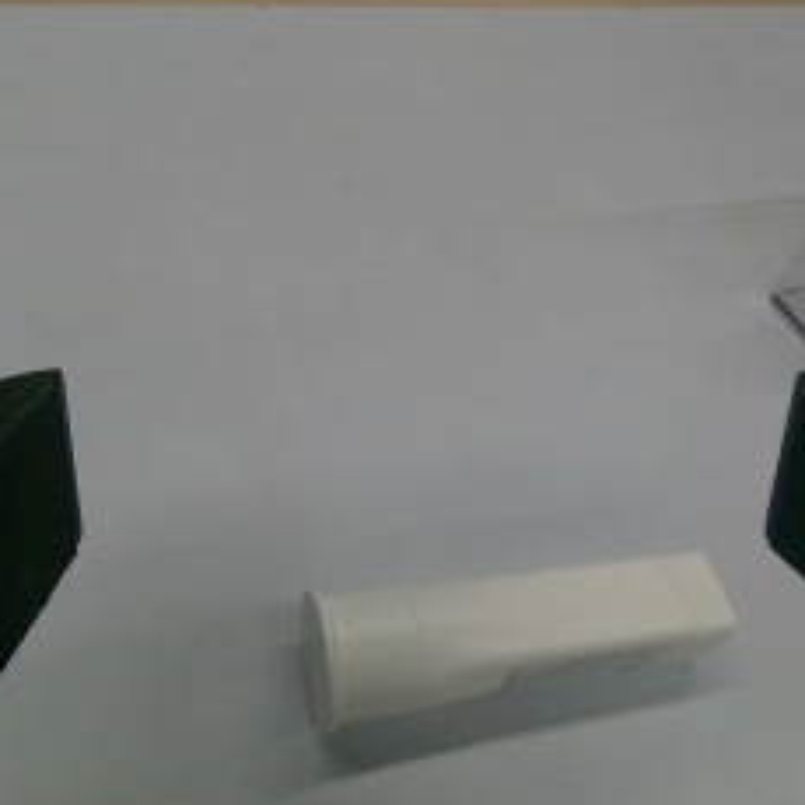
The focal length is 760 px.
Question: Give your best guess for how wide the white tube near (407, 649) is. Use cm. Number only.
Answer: 2.1

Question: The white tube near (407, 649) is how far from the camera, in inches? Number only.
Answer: 5.6

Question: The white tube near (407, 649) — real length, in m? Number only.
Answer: 0.091

